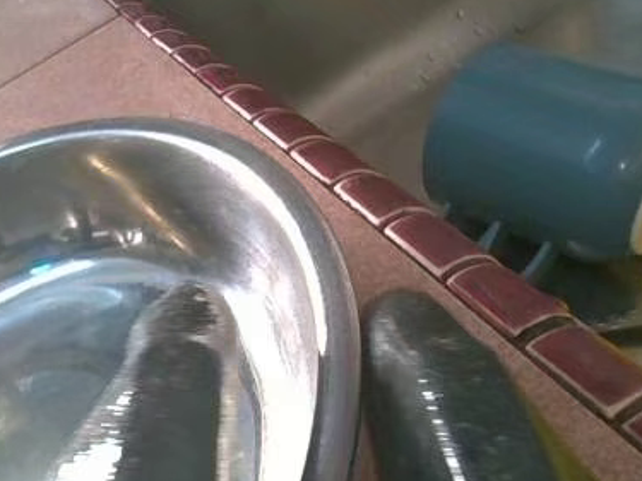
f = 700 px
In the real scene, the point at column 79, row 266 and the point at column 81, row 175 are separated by 2 centimetres, point to point.
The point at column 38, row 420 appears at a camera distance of 15 centimetres.
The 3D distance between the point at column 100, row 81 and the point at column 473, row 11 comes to 28 centimetres.
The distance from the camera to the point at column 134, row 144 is 14 centimetres.
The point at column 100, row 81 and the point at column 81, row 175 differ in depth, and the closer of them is the point at column 81, row 175.
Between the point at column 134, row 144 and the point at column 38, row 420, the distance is 6 centimetres.
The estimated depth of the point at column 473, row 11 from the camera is 44 centimetres.
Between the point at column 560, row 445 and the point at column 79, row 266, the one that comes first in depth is the point at column 560, row 445.
